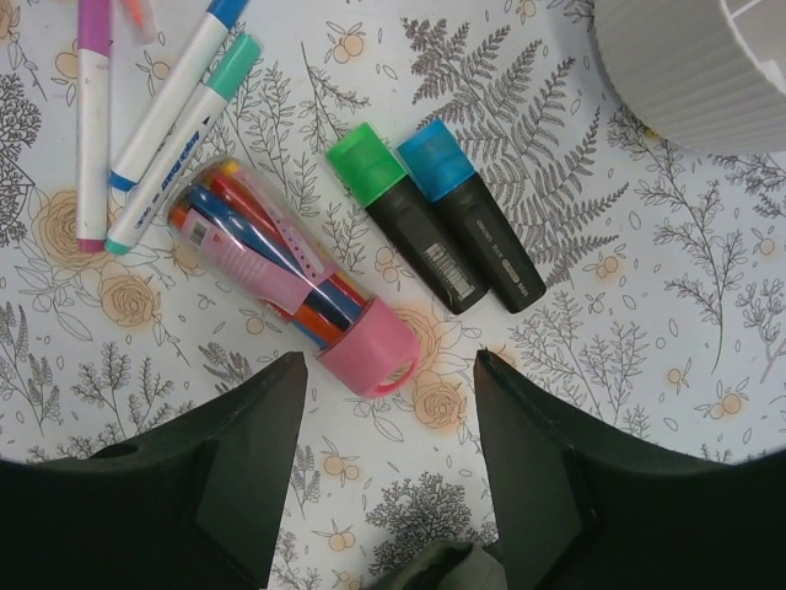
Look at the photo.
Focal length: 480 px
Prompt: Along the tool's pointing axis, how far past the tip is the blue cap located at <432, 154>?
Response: 12.3 cm more.

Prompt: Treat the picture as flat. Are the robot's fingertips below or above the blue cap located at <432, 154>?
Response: The robot's fingertips appear below the blue cap located at <432, 154> in the picture.

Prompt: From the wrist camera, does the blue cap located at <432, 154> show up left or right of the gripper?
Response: Right, judging by the image.

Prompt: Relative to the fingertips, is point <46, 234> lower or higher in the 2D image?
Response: Point <46, 234> is higher in the 2D image.

